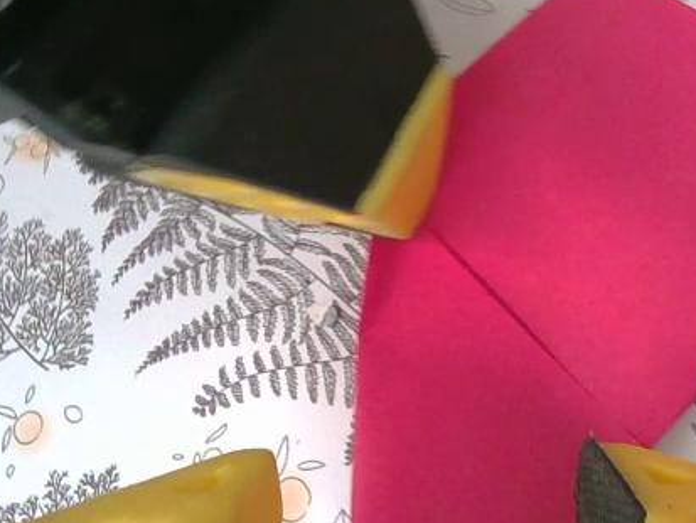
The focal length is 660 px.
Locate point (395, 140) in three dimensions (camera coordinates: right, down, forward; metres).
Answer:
(0.009, -0.022, 0.121)

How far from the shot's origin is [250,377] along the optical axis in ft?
0.615

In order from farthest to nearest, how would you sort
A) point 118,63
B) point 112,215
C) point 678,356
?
point 112,215, point 678,356, point 118,63

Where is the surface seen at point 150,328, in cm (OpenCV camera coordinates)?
(-5.7, 1.9, 20.2)

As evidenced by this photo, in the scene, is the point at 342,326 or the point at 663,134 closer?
the point at 663,134

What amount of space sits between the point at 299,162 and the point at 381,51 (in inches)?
1.04

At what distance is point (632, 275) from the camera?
0.155m

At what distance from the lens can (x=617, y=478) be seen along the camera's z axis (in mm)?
76

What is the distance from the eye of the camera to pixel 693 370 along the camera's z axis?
14.6 centimetres

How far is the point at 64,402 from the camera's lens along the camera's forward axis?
7.87 inches

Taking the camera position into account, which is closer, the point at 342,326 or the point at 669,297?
the point at 669,297

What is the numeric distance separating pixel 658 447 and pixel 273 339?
0.104m

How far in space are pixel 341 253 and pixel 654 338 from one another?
89 millimetres

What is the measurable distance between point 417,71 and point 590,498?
0.079 metres

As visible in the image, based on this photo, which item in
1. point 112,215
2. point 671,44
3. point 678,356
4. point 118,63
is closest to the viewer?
point 118,63

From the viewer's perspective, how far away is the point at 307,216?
0.448ft

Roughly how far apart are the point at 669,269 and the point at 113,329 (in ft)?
0.515

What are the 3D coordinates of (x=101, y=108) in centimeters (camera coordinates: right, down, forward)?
(-3.5, -2.2, 9.7)

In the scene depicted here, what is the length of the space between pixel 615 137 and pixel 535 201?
28mm

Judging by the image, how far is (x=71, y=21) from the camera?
0.093 metres

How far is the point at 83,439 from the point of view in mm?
194

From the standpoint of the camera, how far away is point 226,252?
0.671 ft

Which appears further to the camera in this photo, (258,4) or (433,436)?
(433,436)
